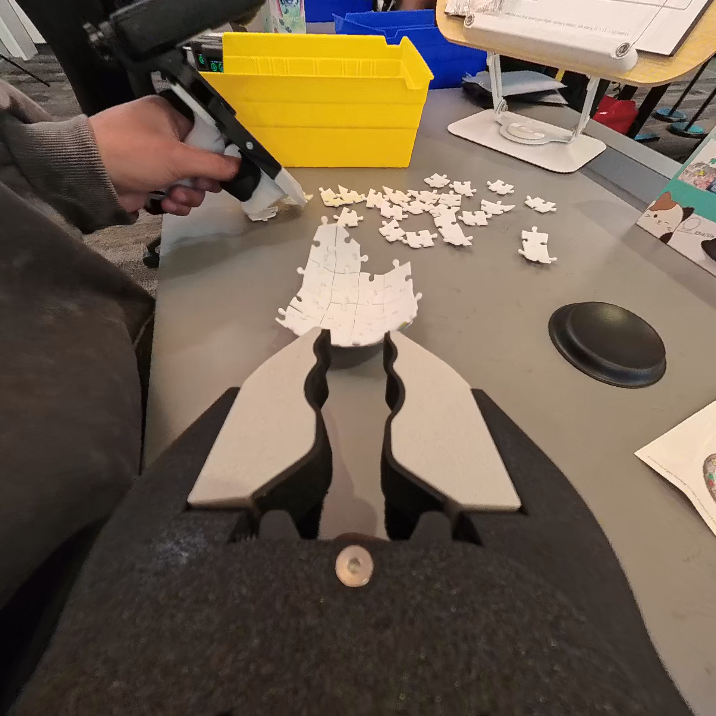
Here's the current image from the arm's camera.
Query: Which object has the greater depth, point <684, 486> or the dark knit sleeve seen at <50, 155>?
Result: It's the dark knit sleeve seen at <50, 155>.
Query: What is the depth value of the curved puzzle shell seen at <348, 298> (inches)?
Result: 9.9 inches or so.
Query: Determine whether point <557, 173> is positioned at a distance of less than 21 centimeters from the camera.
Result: no
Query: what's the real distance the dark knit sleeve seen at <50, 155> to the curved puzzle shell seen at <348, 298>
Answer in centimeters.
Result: That's roughly 23.7 centimeters.
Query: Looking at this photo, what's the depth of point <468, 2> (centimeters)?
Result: About 38.6 centimeters from the camera.
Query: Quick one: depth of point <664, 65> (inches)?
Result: About 12.6 inches.
